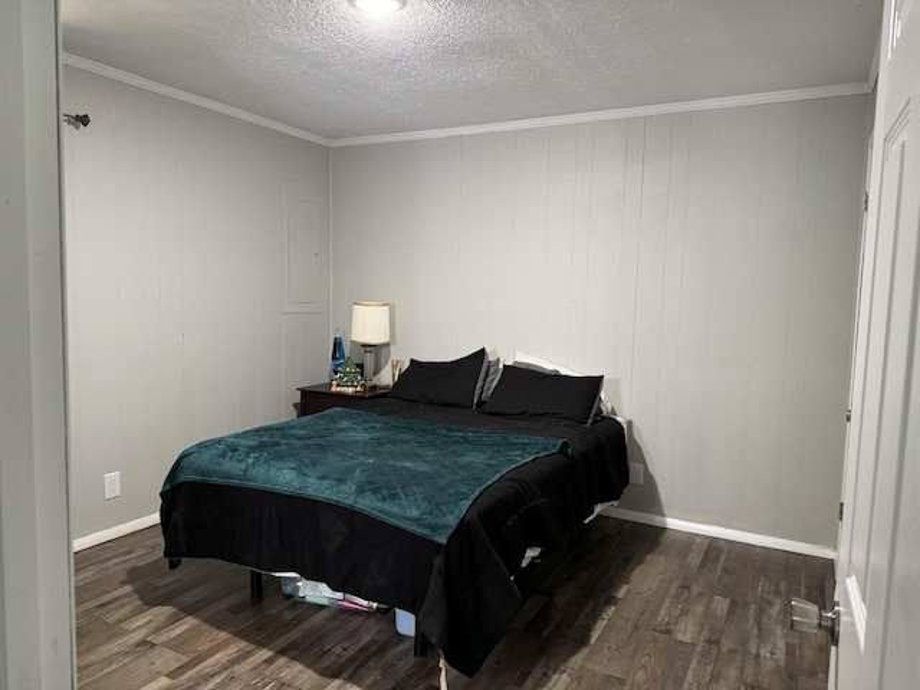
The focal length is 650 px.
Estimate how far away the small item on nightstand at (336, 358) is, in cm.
490.0
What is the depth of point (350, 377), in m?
4.51
